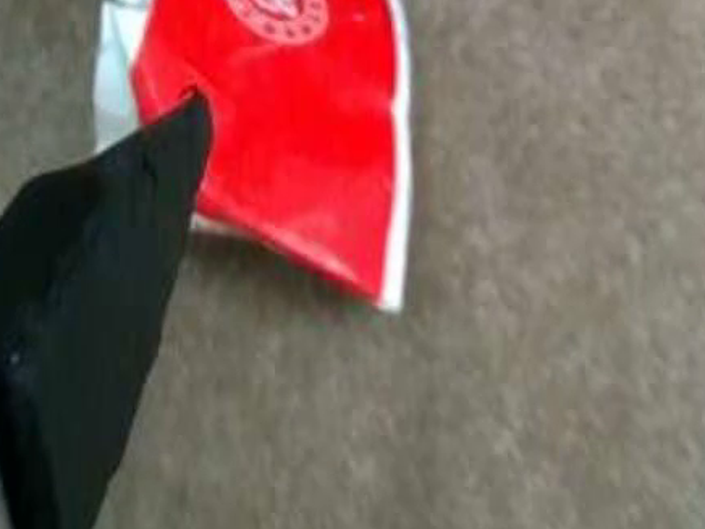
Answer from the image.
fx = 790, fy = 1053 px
**Question:** how far is it the spot at (340,347) to the spot at (308,280)
(in cm)
**Answer:** I get 2.2 cm.

**Question:** how far is it the spot at (699,304) to the spot at (354,249)
(in cm)
**Answer:** I get 14.1 cm.

**Question:** how far is it the spot at (130,89) to the spot at (387,246)
(in cm)
**Answer:** I get 8.7 cm.

